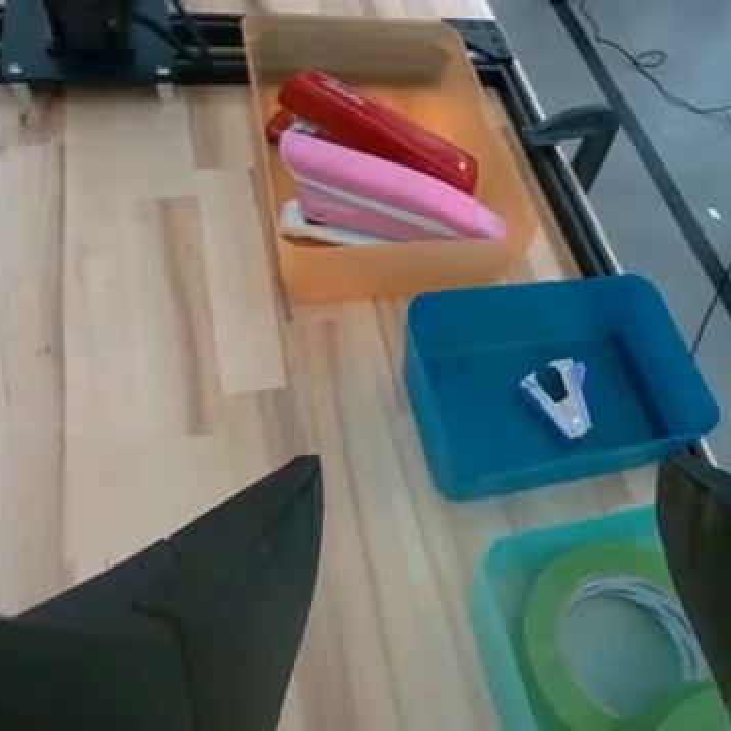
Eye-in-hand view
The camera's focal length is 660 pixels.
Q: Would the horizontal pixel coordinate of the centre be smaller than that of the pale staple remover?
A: Yes.
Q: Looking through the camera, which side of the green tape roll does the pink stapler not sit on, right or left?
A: Right.
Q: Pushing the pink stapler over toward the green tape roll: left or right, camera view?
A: Right.
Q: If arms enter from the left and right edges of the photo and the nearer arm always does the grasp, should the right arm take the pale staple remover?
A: Yes.
